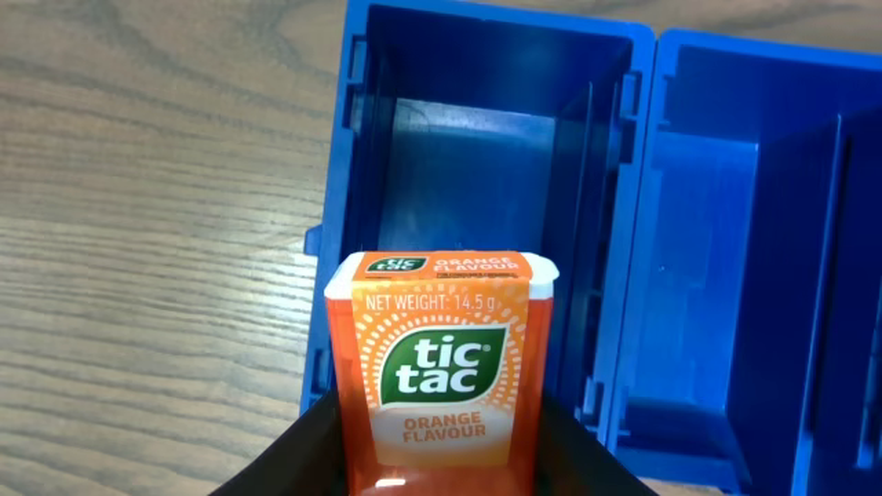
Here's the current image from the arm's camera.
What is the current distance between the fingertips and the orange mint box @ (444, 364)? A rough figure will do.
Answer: Something like 3 centimeters.
